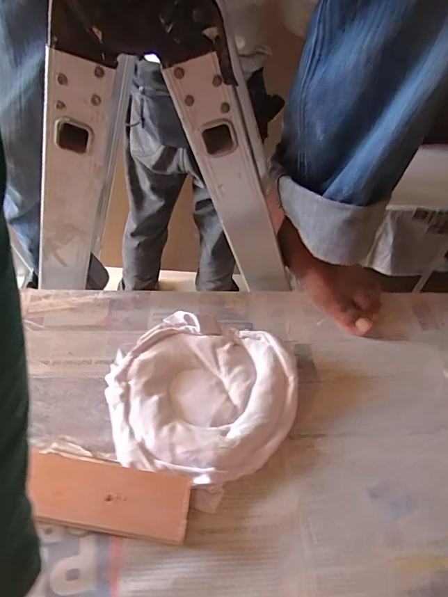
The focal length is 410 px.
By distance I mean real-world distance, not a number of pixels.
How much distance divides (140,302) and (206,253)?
0.689m

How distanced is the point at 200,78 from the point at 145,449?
0.349 metres

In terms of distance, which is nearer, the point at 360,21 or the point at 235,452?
the point at 360,21

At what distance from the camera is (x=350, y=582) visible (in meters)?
0.341

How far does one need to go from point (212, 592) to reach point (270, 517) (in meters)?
0.076

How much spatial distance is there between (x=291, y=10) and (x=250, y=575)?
2.951 feet

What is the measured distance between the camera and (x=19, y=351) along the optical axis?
10.08 inches

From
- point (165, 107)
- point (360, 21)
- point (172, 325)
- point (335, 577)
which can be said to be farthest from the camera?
point (165, 107)

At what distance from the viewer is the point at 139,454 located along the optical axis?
38.7 centimetres

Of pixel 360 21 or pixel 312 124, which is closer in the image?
pixel 360 21

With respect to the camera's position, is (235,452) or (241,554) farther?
(235,452)

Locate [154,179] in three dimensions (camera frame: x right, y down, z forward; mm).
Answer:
(-182, -309, 1071)

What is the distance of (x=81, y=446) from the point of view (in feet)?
1.327

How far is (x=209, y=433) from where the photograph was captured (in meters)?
0.401

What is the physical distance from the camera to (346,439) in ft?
1.404

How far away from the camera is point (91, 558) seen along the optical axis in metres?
0.343

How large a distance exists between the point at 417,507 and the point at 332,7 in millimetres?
423

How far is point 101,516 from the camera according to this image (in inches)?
13.65

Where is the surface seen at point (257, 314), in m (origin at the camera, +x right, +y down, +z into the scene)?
(0.044, 0.020, 0.532)

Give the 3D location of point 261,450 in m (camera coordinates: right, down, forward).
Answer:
(0.036, 0.146, 0.395)

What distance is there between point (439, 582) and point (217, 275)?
96.1 centimetres

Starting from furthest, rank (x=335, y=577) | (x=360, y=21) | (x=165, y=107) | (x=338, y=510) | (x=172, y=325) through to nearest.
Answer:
(x=165, y=107), (x=172, y=325), (x=338, y=510), (x=335, y=577), (x=360, y=21)

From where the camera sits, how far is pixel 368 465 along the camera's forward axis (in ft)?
1.343
